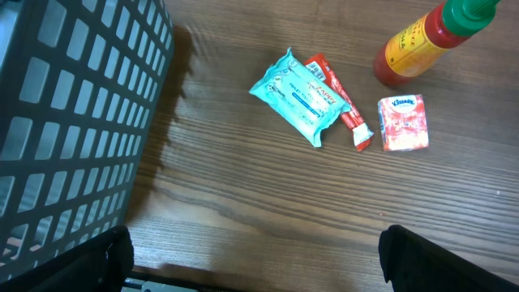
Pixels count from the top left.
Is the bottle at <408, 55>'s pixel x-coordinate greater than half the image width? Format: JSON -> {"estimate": "yes"}
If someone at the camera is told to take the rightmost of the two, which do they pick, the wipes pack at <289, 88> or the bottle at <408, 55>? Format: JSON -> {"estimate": "the bottle"}
